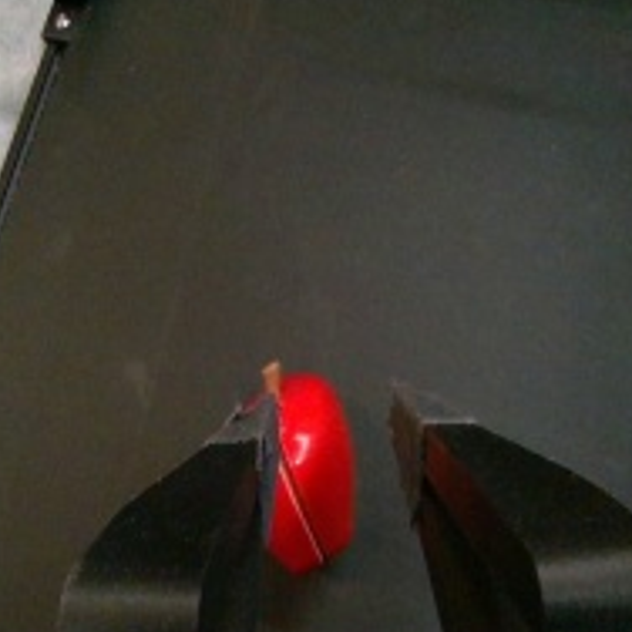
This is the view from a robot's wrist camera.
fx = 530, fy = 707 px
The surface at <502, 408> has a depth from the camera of 0.231 m.
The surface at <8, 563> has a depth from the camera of 0.237 m.
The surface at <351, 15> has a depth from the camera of 0.302 m.
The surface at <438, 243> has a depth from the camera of 0.258 m.
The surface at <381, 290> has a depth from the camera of 0.254 m.
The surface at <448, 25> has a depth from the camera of 0.292 m.
